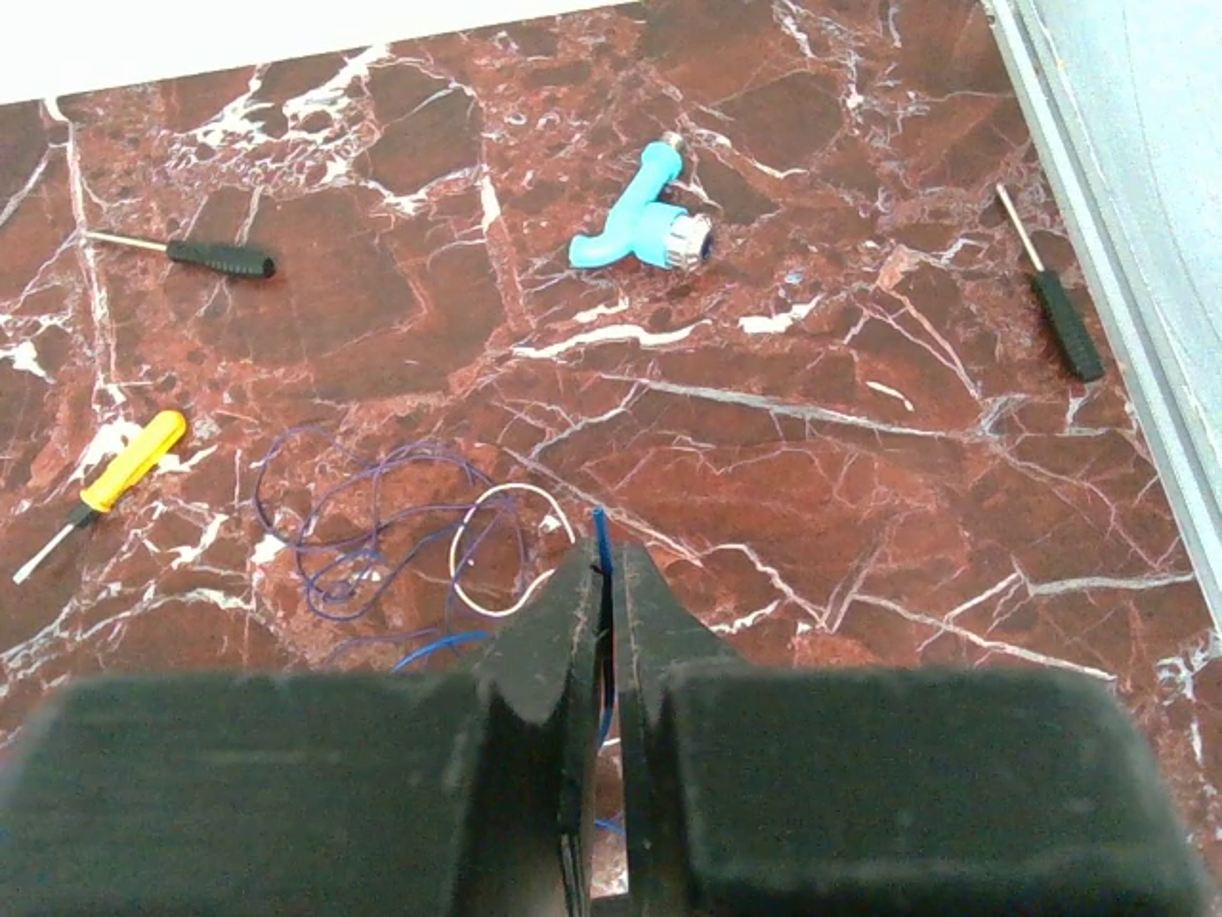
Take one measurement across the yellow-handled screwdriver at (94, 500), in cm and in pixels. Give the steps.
True span: about 13.9 cm
Edge pixels: (14, 581), (180, 415)
Apparent span = sqrt((180 - 14)^2 + (581 - 415)^2) = 235 px
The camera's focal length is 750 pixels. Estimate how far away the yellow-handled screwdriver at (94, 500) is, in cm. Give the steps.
Distance = focal length * true span / apparent span = 750 * 13.9 / 235 = 44.4 cm
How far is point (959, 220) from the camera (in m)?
0.48
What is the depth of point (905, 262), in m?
0.47
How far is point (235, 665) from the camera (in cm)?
43.0
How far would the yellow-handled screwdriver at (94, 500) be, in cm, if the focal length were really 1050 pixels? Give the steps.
Distance = focal length * true span / apparent span = 1050 * 13.9 / 235 = 62.1 cm
